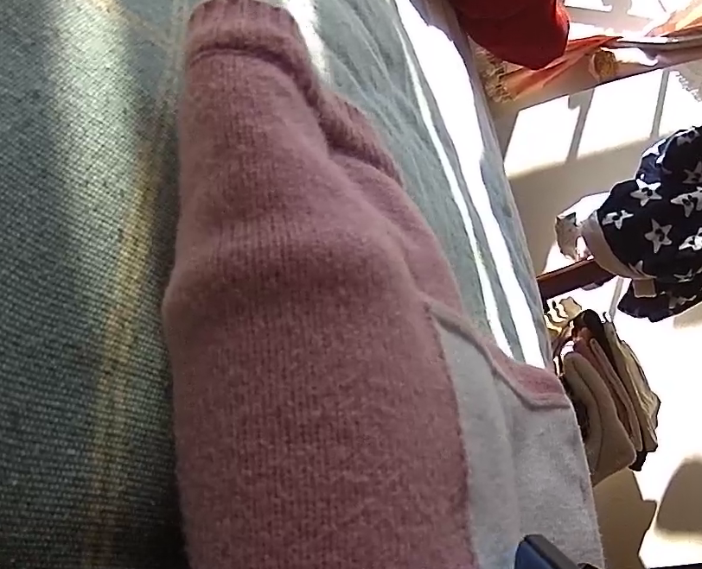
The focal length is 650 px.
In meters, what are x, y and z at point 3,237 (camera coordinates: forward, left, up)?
(0.111, 0.066, 0.011)

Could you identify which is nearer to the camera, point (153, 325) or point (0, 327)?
point (0, 327)

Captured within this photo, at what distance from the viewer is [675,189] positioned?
1.045 metres

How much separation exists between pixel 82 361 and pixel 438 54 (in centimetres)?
54.7

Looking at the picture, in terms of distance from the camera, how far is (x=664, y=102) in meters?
1.693

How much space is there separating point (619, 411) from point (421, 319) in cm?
109.4

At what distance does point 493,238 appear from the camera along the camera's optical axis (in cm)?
52.6

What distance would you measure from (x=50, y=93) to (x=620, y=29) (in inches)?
87.76

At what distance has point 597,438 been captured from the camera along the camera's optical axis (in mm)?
1065

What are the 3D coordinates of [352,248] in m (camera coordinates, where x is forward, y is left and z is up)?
(0.128, 0.000, 0.007)

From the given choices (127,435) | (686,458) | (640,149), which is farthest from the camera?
(640,149)

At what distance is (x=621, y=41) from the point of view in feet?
5.922

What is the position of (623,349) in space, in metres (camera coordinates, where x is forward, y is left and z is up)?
(1.217, -0.550, -0.118)

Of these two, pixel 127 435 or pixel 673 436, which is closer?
pixel 127 435

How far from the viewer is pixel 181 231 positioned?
129 millimetres

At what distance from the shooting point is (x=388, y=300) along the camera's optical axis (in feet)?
0.426

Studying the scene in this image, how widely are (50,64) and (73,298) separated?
0.187 ft

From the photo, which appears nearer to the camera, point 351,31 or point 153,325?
point 153,325

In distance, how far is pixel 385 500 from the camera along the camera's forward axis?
0.361ft

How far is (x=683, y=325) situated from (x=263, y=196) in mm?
1606

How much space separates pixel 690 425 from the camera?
139.3 cm

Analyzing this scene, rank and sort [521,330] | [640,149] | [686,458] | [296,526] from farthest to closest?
[640,149]
[686,458]
[521,330]
[296,526]

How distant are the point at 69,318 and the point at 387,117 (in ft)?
0.838
